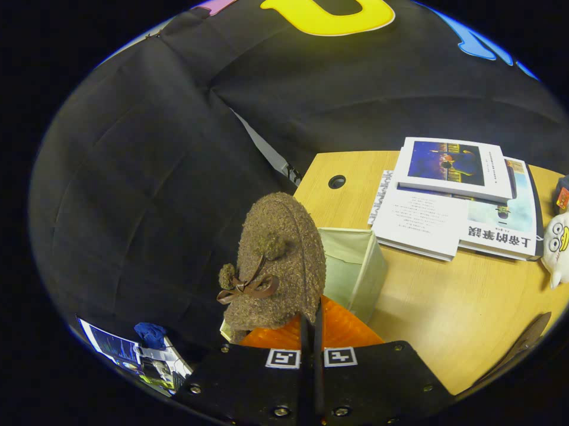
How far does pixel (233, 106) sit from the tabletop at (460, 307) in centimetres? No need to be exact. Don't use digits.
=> one hundred five centimetres
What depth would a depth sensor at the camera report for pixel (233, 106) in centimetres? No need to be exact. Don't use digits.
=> seventy-two centimetres
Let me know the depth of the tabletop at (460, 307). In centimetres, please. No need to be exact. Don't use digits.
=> nineteen centimetres
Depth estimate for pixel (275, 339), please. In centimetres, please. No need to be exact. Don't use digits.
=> eight centimetres
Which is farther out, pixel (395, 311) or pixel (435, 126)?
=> pixel (435, 126)
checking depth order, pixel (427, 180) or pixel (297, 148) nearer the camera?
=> pixel (427, 180)
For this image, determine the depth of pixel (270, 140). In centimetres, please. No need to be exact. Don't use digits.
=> eighty-four centimetres
